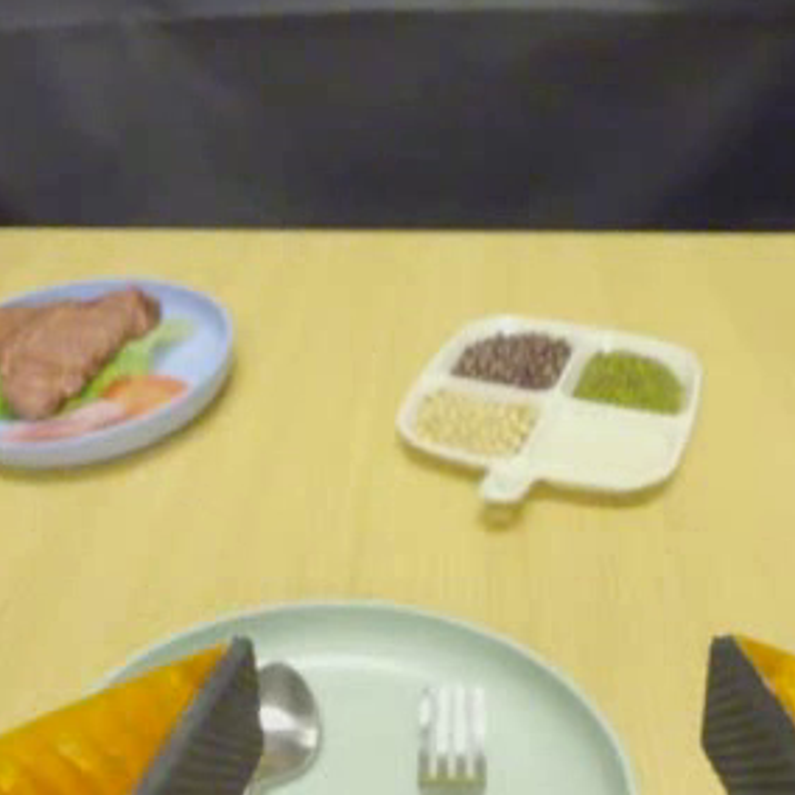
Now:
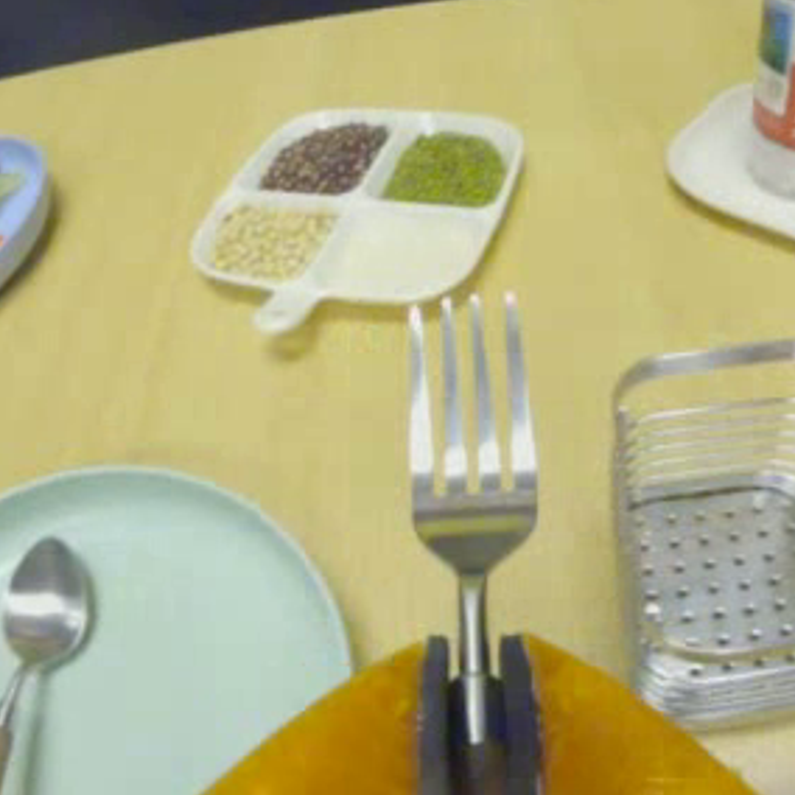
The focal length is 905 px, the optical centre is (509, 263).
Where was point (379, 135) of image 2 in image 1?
[563, 345]
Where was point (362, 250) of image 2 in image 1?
[568, 441]
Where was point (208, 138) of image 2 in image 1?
[388, 324]
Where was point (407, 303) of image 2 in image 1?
[618, 490]
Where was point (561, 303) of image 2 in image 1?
[745, 502]
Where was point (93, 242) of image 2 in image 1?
[276, 401]
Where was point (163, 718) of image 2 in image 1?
out of view
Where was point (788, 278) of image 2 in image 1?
out of view
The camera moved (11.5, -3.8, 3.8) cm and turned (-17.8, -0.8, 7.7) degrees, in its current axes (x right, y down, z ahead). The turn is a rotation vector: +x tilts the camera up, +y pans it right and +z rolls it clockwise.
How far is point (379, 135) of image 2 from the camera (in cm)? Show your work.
Same point in image 1: (563, 345)
Lens distortion: too large to triangulate
Depth ≈ 51.9 cm
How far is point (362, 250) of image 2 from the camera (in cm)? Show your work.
Same point in image 1: (568, 441)
Lens distortion: too large to triangulate
Depth ≈ 44.8 cm
